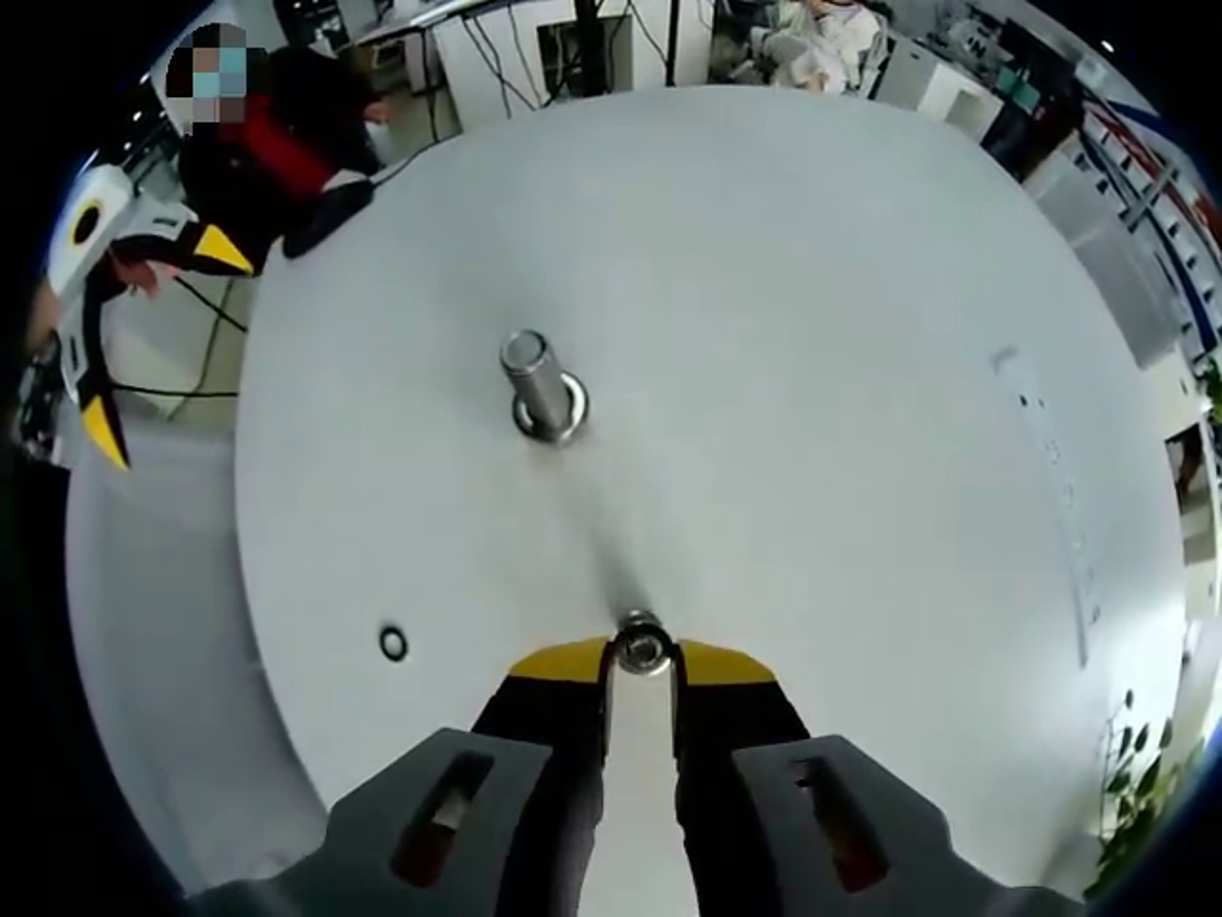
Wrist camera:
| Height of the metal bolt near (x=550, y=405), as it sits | 0.07 meters |
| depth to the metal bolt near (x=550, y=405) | 0.16 meters |
